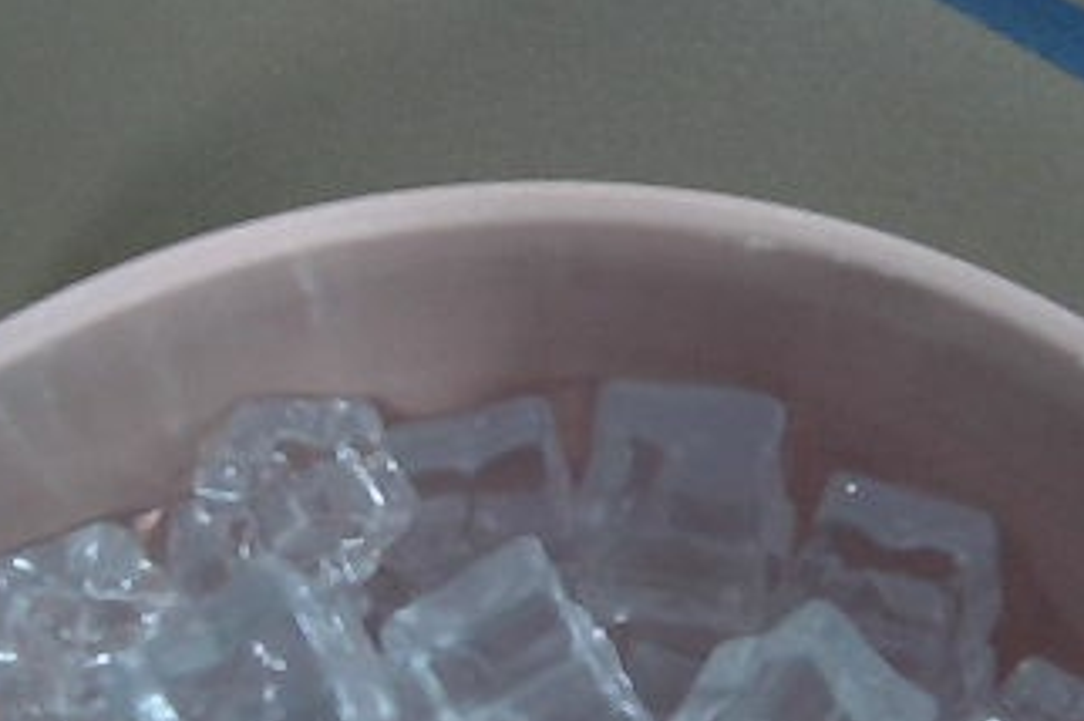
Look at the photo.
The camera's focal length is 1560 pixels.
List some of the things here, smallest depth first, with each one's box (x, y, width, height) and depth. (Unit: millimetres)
clear plastic ice cube: [168, 398, 246, 195]; 183 mm
clear plastic ice cube: [572, 381, 222, 252]; 186 mm
clear plastic ice cube: [384, 394, 188, 199]; 188 mm
clear plastic ice cube: [791, 472, 209, 239]; 188 mm

